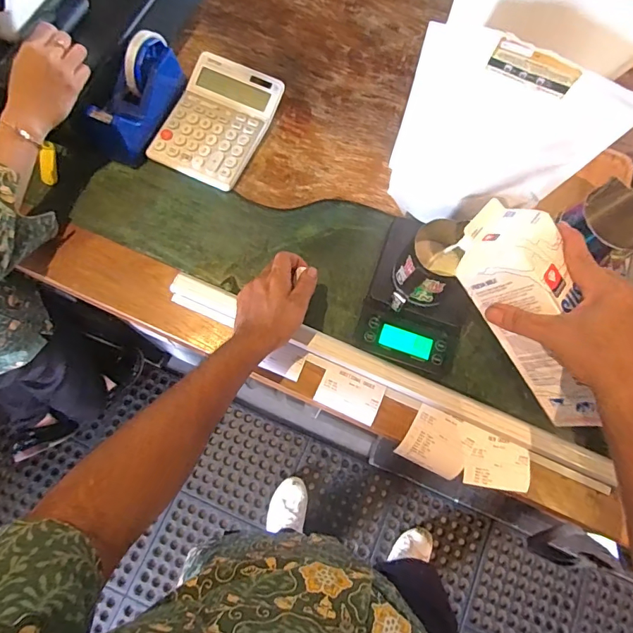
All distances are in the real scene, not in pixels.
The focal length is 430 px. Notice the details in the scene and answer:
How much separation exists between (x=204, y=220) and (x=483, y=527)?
1.24 m

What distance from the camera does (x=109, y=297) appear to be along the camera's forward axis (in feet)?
1.89

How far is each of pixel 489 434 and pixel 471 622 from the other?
1.06 meters

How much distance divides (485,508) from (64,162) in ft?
4.51

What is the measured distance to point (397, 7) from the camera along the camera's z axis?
2.395 feet

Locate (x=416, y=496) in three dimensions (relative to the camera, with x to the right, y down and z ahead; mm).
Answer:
(307, 550, 1326)

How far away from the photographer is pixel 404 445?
0.53m

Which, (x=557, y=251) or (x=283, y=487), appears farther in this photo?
(x=283, y=487)

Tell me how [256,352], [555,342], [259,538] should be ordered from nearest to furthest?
[555,342]
[256,352]
[259,538]

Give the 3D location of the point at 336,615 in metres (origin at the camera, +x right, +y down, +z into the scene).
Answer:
(0.015, 0.228, 0.331)

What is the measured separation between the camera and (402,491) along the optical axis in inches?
52.37

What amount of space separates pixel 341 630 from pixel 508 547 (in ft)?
3.97

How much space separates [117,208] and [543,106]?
1.723 ft

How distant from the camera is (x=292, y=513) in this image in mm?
1252

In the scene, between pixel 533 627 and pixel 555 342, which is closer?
pixel 555 342

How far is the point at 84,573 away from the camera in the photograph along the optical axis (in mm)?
312

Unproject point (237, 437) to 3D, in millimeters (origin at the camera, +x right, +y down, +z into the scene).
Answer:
(-246, 376, 1350)

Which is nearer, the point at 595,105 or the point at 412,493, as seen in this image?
the point at 595,105

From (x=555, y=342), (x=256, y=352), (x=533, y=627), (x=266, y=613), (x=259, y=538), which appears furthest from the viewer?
(x=533, y=627)

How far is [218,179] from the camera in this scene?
60.8 cm

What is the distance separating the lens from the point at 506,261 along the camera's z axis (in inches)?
15.05

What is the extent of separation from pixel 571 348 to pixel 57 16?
27.91 inches

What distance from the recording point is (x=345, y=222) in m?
0.61
